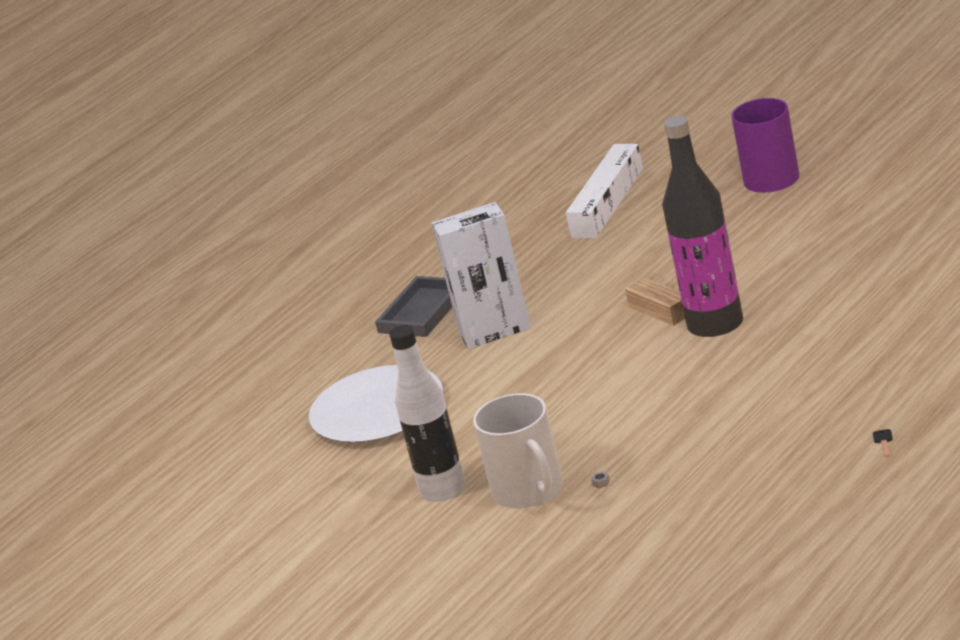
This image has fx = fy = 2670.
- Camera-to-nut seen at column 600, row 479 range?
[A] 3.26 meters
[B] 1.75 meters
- [A]
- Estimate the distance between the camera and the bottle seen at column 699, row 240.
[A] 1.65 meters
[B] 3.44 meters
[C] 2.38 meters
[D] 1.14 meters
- [B]
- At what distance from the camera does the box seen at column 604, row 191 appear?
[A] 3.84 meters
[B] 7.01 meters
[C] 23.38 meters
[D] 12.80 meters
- [A]
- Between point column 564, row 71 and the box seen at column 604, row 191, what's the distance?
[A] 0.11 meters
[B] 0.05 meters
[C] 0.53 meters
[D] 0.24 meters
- [C]
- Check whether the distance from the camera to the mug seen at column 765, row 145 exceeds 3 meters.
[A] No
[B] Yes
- [B]
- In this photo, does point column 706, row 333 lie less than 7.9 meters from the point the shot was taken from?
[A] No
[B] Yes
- [B]
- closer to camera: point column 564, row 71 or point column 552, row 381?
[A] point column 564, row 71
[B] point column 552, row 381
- [B]
